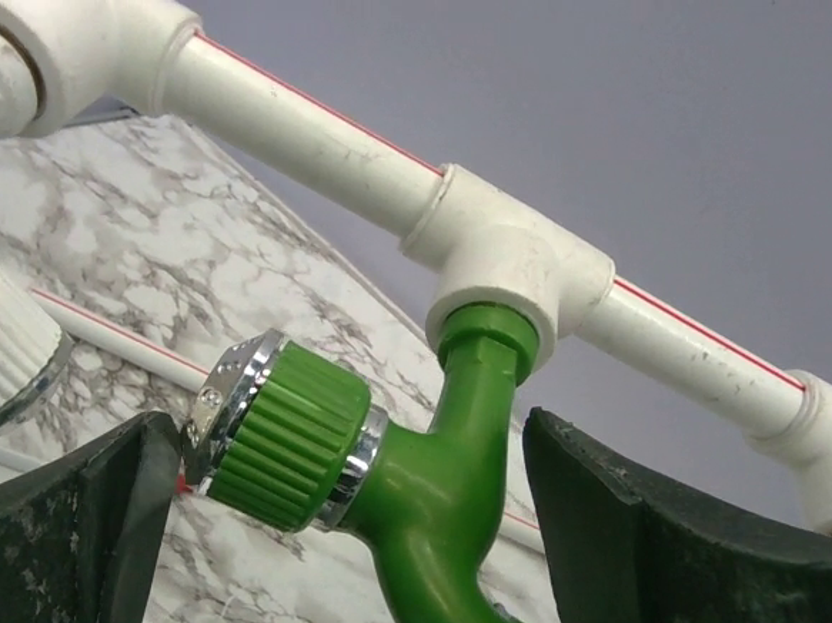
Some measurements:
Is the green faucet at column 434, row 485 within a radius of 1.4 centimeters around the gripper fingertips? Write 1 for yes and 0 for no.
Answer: 0
